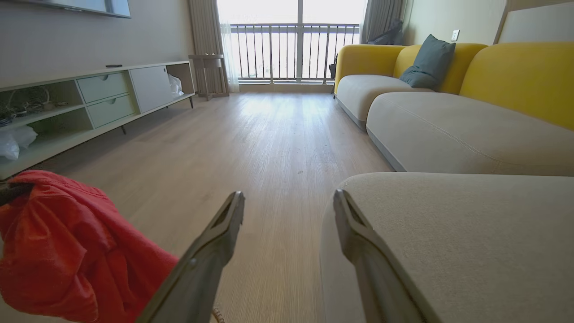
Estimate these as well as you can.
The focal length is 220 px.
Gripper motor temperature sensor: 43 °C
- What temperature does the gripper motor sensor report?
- The gripper motor sensor reports a temperature of 43 °C.
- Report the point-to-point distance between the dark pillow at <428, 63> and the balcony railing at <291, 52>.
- around 7.6 feet
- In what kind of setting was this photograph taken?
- The photograph was taken in a living room with a wood-look floor.
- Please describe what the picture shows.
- The picture shows a room with a yellow and beige sofa on the right, a low cabinet on the left, a bright window at the far end, and a red cloth near the gripper in the foreground.
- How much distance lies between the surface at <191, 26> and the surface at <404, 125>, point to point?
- around 10.5 feet
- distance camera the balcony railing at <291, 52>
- around 11.3 feet
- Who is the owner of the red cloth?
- It is not possible to tell from the photograph who owns the red cloth.
